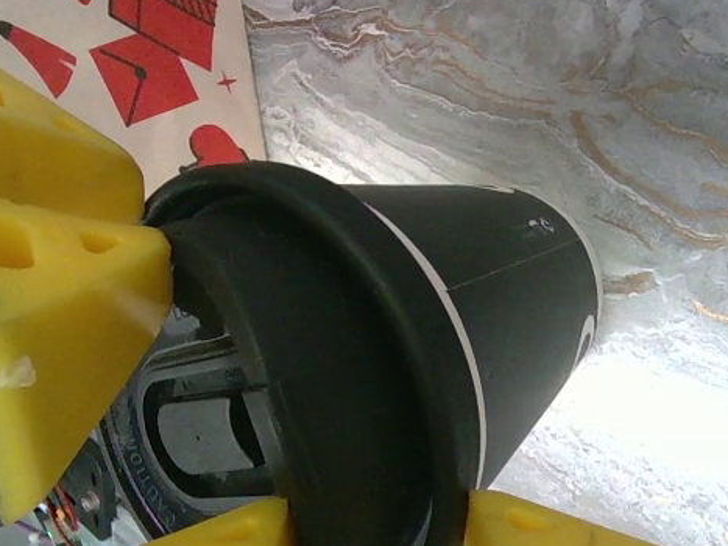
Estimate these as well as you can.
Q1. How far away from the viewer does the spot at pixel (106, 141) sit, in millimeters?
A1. 113 millimeters.

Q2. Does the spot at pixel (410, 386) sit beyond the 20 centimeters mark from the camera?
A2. No.

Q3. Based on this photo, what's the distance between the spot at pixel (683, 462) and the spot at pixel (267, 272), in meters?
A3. 0.144 meters.

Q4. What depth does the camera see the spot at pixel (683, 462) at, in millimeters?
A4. 171 millimeters.

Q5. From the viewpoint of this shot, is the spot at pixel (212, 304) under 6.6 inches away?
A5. Yes.

